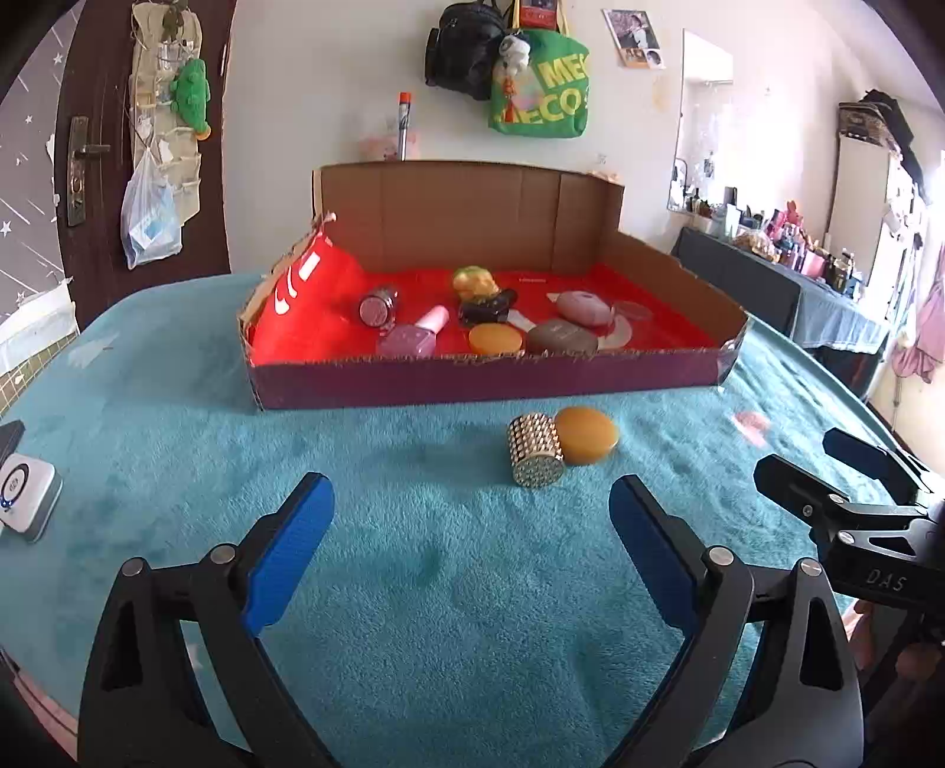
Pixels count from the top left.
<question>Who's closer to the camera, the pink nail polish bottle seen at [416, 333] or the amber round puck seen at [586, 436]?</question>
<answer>Looks like the amber round puck.</answer>
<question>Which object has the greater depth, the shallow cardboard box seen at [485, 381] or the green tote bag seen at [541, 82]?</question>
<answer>The green tote bag is further away.</answer>
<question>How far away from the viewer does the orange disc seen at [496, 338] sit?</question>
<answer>Approximately 0.25 metres.</answer>
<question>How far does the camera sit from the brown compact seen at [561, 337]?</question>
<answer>0.26 metres.</answer>
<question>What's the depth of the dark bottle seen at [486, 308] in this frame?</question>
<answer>Around 0.29 metres.</answer>
